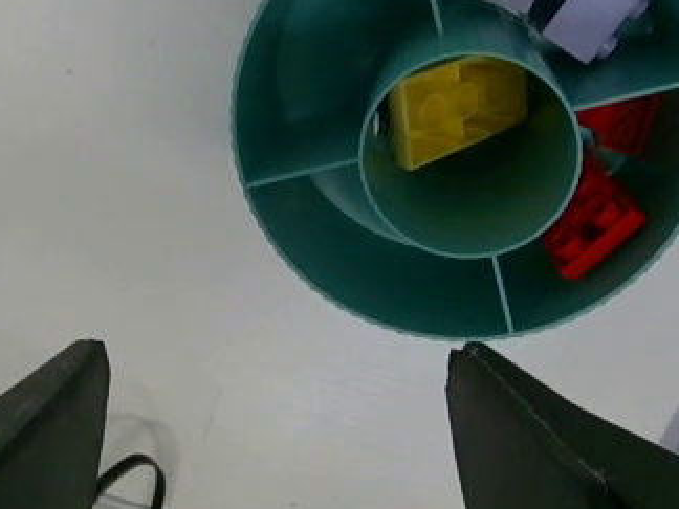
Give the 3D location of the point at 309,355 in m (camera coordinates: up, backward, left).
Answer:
(-0.050, -0.408, 0.015)

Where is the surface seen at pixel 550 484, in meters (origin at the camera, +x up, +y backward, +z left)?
(-0.026, -0.095, -0.024)

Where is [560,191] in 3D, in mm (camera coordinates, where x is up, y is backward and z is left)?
(18, -241, -63)

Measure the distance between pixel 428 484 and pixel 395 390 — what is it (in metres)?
0.060

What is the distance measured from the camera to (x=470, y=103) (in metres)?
0.292

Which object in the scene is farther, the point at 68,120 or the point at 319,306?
the point at 319,306

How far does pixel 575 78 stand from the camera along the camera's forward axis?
27.4cm

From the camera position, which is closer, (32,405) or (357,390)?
(32,405)

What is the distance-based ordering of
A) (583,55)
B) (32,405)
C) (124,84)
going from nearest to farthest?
(32,405) → (583,55) → (124,84)

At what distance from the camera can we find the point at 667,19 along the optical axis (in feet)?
0.874

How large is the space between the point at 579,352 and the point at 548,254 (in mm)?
114

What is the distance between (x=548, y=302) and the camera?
11.32 inches

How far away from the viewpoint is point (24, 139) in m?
0.377

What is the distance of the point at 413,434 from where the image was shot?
1.382 feet

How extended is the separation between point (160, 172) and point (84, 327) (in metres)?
0.098

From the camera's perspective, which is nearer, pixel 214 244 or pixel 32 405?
pixel 32 405

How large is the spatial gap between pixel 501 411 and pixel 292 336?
0.294 meters

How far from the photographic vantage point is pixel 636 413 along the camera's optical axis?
40.5cm

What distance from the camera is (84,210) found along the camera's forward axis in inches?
15.31

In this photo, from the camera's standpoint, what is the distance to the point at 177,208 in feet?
1.256

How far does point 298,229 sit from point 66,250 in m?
0.157

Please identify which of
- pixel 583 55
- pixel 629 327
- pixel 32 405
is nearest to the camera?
pixel 32 405

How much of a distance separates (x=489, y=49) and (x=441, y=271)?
4.33 inches
